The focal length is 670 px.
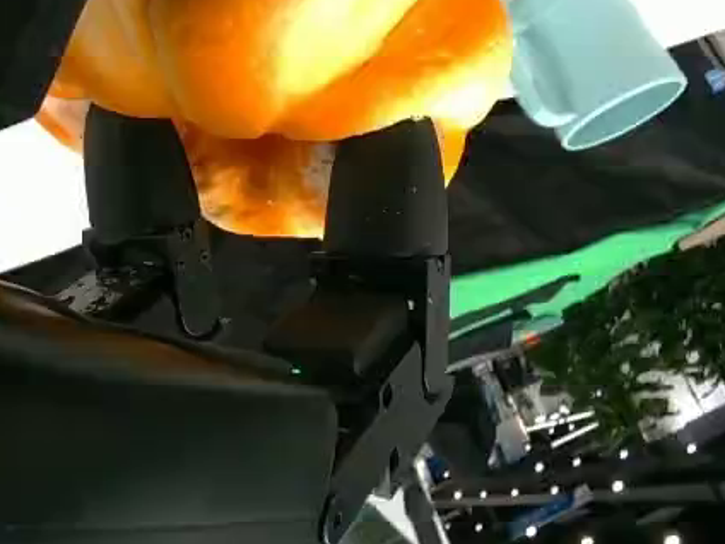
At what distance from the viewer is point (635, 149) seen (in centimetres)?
93.7

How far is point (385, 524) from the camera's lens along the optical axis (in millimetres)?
1338

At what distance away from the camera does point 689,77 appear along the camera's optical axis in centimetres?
101.0

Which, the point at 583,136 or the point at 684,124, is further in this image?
the point at 684,124

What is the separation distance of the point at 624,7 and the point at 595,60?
1.61 inches

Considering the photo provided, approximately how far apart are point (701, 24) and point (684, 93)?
45.6 centimetres

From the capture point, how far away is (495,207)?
83.1 cm

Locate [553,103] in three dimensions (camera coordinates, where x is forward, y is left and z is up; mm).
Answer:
(383, -110, 98)

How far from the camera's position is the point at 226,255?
72.9cm

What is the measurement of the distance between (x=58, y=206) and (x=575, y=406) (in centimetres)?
404.9

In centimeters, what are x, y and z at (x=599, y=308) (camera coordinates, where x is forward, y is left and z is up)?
(394.7, -137.5, -21.0)

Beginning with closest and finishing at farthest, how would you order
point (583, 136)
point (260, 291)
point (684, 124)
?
point (583, 136), point (260, 291), point (684, 124)

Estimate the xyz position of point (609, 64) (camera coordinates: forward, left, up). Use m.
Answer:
(0.371, -0.138, 0.117)

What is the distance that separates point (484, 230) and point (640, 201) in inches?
10.05

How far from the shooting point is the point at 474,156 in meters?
0.838

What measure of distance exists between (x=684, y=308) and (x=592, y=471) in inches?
58.26

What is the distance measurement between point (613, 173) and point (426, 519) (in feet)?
1.677

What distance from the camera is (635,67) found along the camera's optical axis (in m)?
0.368

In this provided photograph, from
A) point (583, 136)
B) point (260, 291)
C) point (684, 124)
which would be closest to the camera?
point (583, 136)

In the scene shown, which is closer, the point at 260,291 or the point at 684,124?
the point at 260,291

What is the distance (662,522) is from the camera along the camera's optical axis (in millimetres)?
4525

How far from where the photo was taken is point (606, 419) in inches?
158.63
